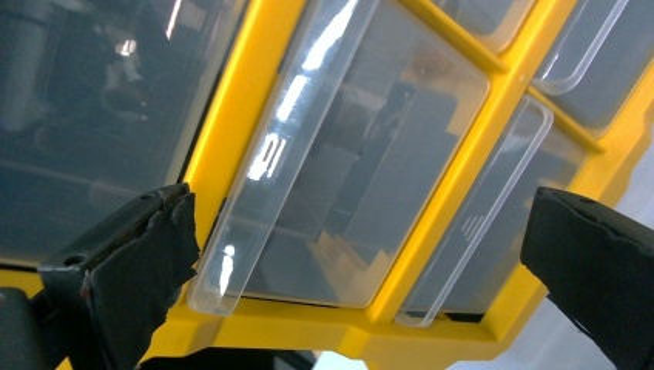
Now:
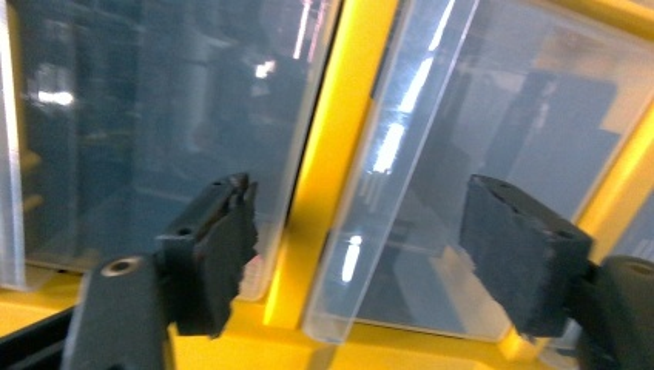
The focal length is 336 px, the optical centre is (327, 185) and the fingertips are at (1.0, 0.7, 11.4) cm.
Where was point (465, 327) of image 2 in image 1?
[337, 297]
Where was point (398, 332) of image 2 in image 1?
[281, 304]
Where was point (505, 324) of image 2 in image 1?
[371, 293]
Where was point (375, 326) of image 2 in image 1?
[260, 299]
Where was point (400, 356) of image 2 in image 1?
[283, 325]
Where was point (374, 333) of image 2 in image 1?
[259, 306]
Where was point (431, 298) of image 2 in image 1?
[307, 274]
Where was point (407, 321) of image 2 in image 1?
[287, 293]
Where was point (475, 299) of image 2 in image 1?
[346, 275]
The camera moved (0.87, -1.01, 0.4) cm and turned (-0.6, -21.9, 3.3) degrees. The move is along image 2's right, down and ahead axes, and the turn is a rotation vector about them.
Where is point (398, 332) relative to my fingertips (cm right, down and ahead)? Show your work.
Same point in image 1: (281, 304)
Lens distortion: small
With the camera's turn undone = (281, 304) rotated by (0.6, 21.9, -3.3) degrees = (418, 302)
Disparity in y = 302 - 332 = -30 px
Pixels from centre = 302 - 185 = 117 px
Depth = (focal length * move down - pixels from centre * move ahead) / disparity = (336 * (-1.01) - 117 * 0.4) / (-30) = (-339.36 - 46.8) / (-30) = -386.16 / (-30) = 12.9 cm
Right of the camera = (x - centre x) * depth / focal length = (398 - 327) * 12.9 / 336 = 2.7 cm
Down from the camera = (y - centre y) * depth / focal length = (332 - 185) * 12.9 / 336 = 5.6 cm
From the fingertips = (right, down, depth) - fingertips = (2.7, 5.6, 12.9) - (1.0, 0.7, 11.4) = (1.7, 4.9, 1.5) cm
Between the fingers? no
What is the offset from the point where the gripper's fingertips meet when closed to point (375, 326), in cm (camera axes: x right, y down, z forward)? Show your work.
Same point in image 1: (260, 299)
Lens distortion: small
With the camera's turn undone = (260, 299) rotated by (0.6, 21.9, -3.3) degrees = (397, 295)
Disparity in y = 295 - 326 = -31 px
Pixels from centre = 295 - 185 = 110 px
Depth = (focal length * move down - pixels from centre * move ahead) / disparity = (336 * (-1.01) - 110 * 0.4) / (-31) = (-339.36 - 44) / (-31) = -383.36 / (-31) = 12.4 cm
Right of the camera = (x - centre x) * depth / focal length = (375 - 327) * 12.4 / 336 = 1.8 cm
Down from the camera = (y - centre y) * depth / focal length = (326 - 185) * 12.4 / 336 = 5.2 cm
From the fingertips = (right, down, depth) - fingertips = (1.8, 5.2, 12.4) - (1.0, 0.7, 11.4) = (0.8, 4.5, 1.0) cm
Between the fingers? no
